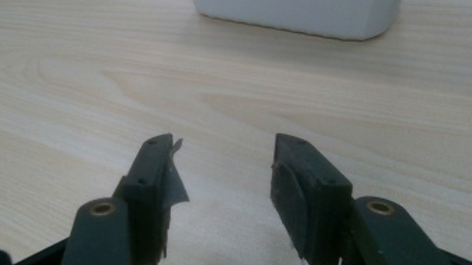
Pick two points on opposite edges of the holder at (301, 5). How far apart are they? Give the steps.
Real size ≈ 13.7 cm
Edges: (195, 5), (399, 5)
Apparent size = 399 − 195 = 204 px
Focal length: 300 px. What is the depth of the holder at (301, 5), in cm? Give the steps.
Depth = focal length × real size / apparent size = 300 × 13.7 / 204 = 20.1 cm
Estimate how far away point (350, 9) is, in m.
0.18
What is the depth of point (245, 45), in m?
0.21
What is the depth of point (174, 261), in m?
0.14
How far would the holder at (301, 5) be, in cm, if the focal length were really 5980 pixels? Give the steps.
Depth = focal length × real size / apparent size = 5980 × 13.7 / 204 = 401.6 cm
